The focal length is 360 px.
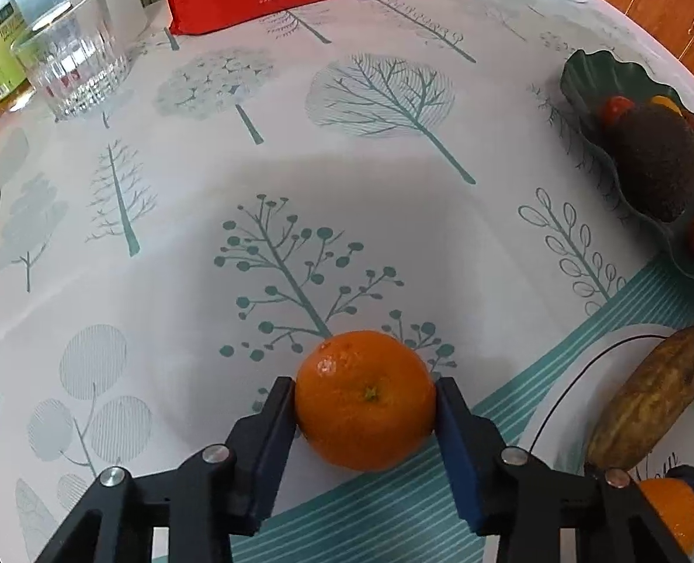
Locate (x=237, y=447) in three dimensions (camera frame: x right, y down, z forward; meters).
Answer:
(-0.028, 0.042, 0.082)

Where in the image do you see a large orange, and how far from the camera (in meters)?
[364, 398], 0.097 meters

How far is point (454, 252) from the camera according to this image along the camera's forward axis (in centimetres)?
15.5

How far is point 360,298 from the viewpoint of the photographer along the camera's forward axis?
146 millimetres

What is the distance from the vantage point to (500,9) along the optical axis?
269mm

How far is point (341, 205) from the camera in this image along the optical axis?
0.536ft

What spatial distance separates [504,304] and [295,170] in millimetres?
117

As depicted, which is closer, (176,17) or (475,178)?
(475,178)

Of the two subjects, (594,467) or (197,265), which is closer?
(594,467)

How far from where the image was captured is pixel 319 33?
0.227 meters

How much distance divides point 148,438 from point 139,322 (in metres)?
0.051

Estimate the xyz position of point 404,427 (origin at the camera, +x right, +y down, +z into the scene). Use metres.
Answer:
(0.017, 0.043, 0.098)

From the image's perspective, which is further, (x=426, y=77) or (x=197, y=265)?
(x=426, y=77)

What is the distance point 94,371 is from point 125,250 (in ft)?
0.198

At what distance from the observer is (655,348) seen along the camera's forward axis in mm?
124

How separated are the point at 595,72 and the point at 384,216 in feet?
0.756

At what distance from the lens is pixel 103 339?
136mm

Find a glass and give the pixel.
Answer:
(75, 58)

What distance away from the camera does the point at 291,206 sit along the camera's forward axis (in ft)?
0.533
